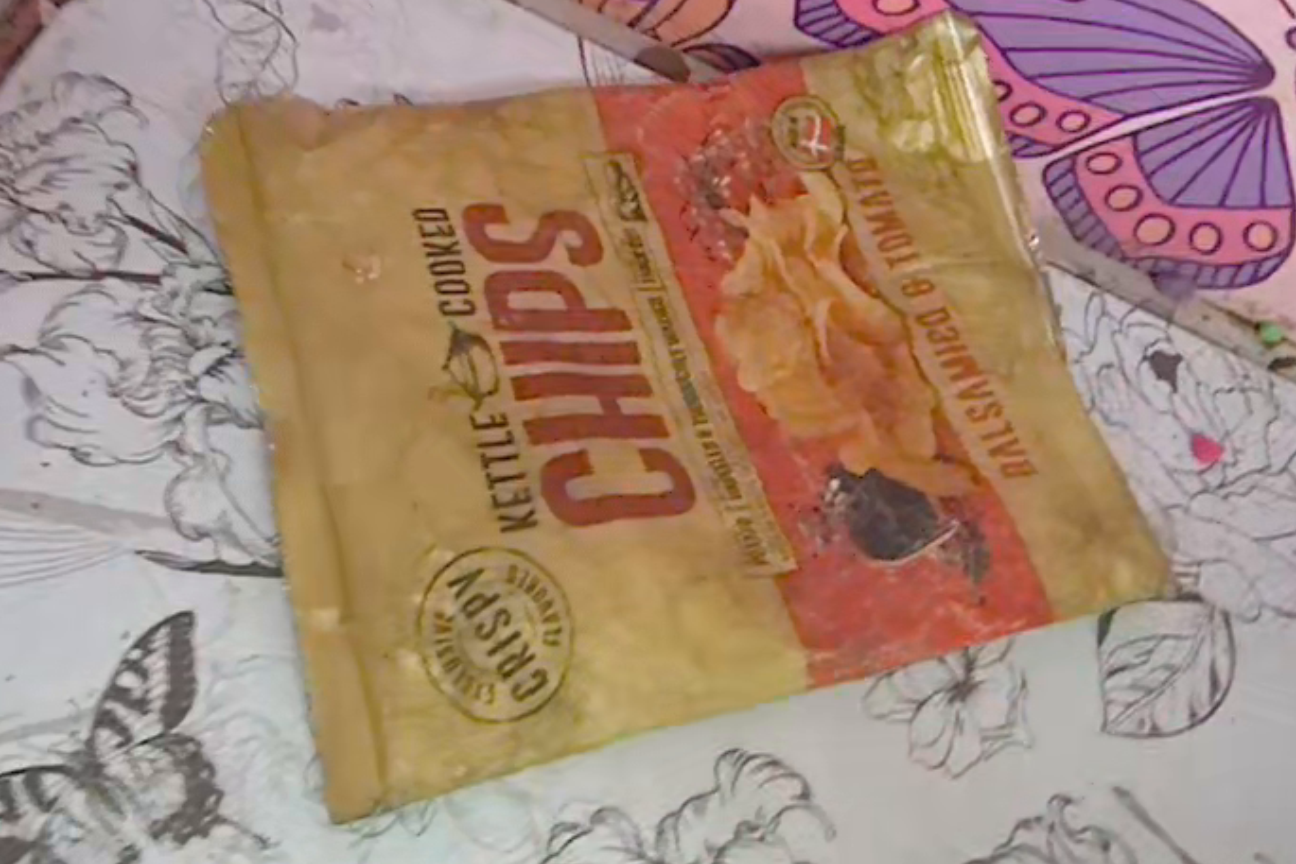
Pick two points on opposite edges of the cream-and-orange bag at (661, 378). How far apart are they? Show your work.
Actual span ≈ 21.1 cm
Edges: (581, 89), (751, 703)
Span in the image = √((751 − 581)² + (703 − 89)²) = 637 px
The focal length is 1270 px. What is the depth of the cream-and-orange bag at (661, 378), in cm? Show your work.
Distance = focal length × actual span / span in the image = 1270 × 21.1 / 637 = 42.1 cm
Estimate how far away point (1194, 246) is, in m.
0.48
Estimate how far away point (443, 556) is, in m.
0.37
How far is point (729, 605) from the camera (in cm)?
37.8
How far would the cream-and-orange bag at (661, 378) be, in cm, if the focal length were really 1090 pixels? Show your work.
Distance = focal length × actual span / span in the image = 1090 × 21.1 / 637 = 36.1 cm
